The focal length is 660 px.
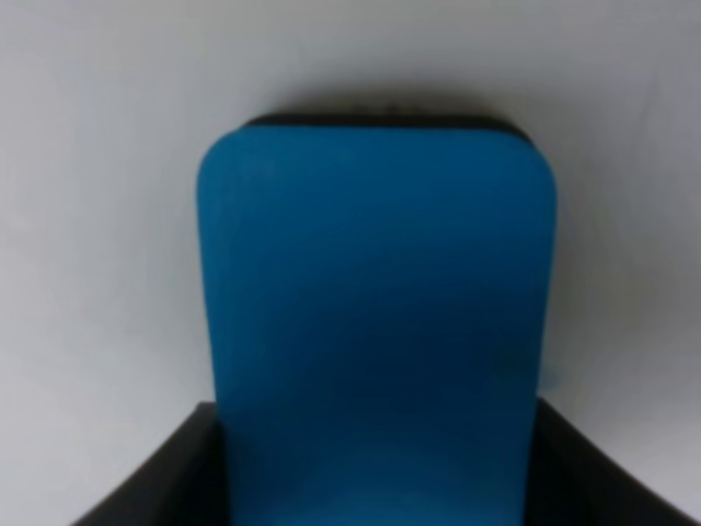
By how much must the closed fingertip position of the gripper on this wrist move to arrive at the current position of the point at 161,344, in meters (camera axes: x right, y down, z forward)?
(-0.040, -0.016, 0.005)

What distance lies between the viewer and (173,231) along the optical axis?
0.380ft

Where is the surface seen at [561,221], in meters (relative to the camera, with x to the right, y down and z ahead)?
(0.036, -0.008, 0.111)

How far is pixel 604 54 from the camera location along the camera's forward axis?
0.101 m

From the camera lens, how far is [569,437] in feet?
0.340

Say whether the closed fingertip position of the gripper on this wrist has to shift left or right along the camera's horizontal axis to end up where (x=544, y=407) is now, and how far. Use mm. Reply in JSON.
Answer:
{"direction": "right", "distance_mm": 29}

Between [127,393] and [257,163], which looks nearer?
[257,163]

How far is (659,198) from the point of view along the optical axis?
10.9 cm

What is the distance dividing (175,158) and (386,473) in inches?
2.46

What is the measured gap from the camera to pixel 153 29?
0.339ft

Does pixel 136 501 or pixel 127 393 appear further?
pixel 127 393

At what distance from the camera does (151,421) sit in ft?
0.432

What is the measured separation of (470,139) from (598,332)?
5.0 centimetres

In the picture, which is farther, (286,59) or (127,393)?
(127,393)

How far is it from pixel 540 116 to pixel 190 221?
0.061 metres

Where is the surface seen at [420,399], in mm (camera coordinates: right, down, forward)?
(11, 20, 103)

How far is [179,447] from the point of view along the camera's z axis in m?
0.101

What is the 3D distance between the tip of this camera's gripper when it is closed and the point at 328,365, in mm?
26

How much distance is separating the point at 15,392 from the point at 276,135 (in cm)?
8.2

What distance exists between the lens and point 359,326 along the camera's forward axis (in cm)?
9.9

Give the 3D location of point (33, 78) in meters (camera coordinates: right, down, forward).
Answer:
(-0.051, -0.030, 0.107)

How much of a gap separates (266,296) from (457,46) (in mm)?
48

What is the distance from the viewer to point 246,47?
103 mm
